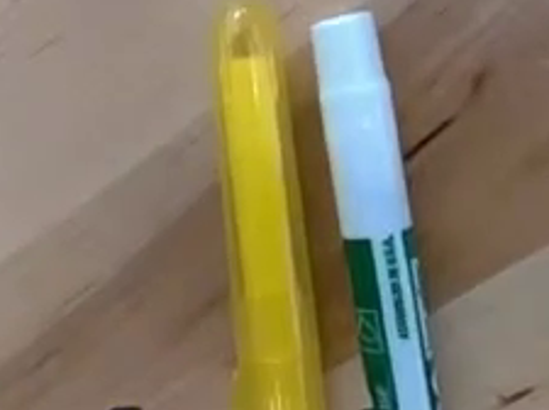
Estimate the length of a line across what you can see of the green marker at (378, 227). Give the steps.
Real size ≈ 1.0 cm
Edge pixels: (339, 234), (411, 222)
Size in pixels = √((411 - 339)² + (234 - 222)²) = 73 px
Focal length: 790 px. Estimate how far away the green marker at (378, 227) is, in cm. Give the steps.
Distance = focal length · real size / size in pixels = 790 · 1.0 / 73 = 10.8 cm
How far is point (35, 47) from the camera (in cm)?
12.1
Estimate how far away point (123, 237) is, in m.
0.13
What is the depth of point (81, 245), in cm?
12.9
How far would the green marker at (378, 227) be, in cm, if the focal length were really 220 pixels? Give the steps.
Distance = focal length · real size / size in pixels = 220 · 1.0 / 73 = 3.0 cm
